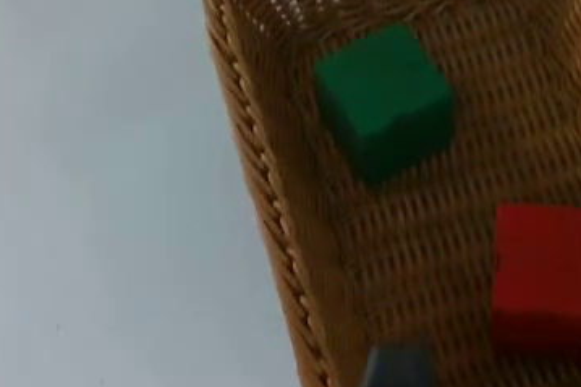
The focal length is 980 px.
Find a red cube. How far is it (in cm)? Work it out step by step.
Location: (552, 276)
Edges: (552, 356), (559, 205)
Size in the image = sqrt((559 - 552)**2 + (356 - 205)**2) = 151 px
Actual size ~ 6.5 cm
Distance = focal length * actual size / size in the image = 980 * 6.5 / 151 = 42.2 cm
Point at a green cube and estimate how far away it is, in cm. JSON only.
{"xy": [385, 101], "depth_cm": 44.3}
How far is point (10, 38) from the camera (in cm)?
55.1
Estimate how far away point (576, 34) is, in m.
0.491
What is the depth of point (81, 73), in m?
0.537
